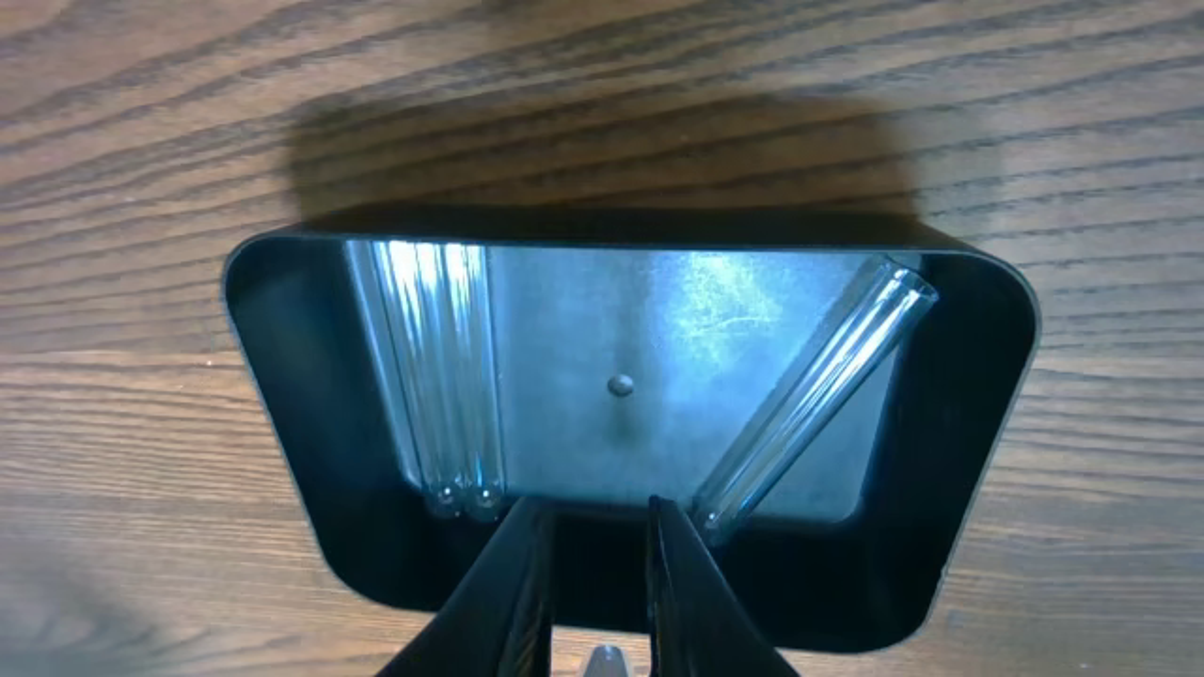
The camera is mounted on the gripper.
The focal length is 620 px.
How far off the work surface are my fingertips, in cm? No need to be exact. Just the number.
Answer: 9
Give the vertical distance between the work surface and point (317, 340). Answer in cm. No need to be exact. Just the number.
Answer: 2
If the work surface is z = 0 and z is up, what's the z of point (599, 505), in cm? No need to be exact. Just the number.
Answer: 0
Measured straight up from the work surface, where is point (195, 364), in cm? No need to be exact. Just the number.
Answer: 0
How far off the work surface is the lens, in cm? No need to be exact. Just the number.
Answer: 16
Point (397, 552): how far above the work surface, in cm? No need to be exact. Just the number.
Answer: 3
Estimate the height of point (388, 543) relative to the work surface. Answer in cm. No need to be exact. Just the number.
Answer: 3
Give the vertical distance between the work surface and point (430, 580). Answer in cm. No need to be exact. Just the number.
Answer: 3
